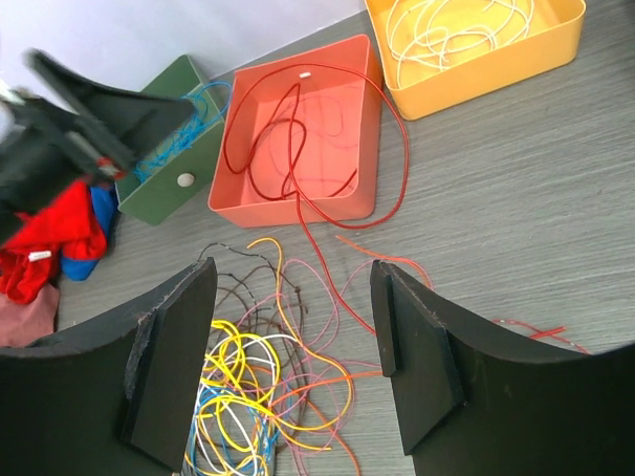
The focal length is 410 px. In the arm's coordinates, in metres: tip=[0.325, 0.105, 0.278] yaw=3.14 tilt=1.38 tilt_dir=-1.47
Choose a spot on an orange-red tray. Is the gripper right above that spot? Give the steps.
Orange-red tray: at (290, 215)
Spot straight below the gripper: (440, 369)
Error right in the picture ~ -0.133 m
Error up in the picture ~ 0.170 m
Picture right, in the arm's axes = (cos(yaw), sin(yaw)) = (cos(3.14), sin(3.14)) = (-1.000, 0.002)
Picture up, in the arm's axes = (-sin(yaw), cos(yaw)) = (-0.002, -1.000)
Move = error right * picture right + error up * picture up = -0.133 * (-1.000, 0.002) + 0.170 * (-0.002, -1.000) = (0.133, -0.170) m
Target = tip + move = (0.325, 0.105) + (0.133, -0.170) = (0.458, -0.065) m
Distance to move = sqrt(0.133**2 + (-0.170)**2) = 0.216 m
Lined up (within 0.02 m)? 0.216 >= 0.02, so no
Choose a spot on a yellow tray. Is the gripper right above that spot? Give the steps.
Yellow tray: at (488, 78)
Spot straight below the gripper: (440, 369)
Error right in the picture ~ 0.095 m
Error up in the picture ~ 0.267 m
Picture right, in the arm's axes = (cos(yaw), sin(yaw)) = (cos(3.14), sin(3.14)) = (-1.000, 0.002)
Picture up, in the arm's axes = (-sin(yaw), cos(yaw)) = (-0.002, -1.000)
Move = error right * picture right + error up * picture up = 0.095 * (-1.000, 0.002) + 0.267 * (-0.002, -1.000) = (-0.096, -0.267) m
Target = tip + move = (0.325, 0.105) + (-0.096, -0.267) = (0.229, -0.162) m
Distance to move = sqrt((-0.096)**2 + (-0.267)**2) = 0.284 m
Lined up (within 0.02 m)? 0.284 >= 0.02, so no
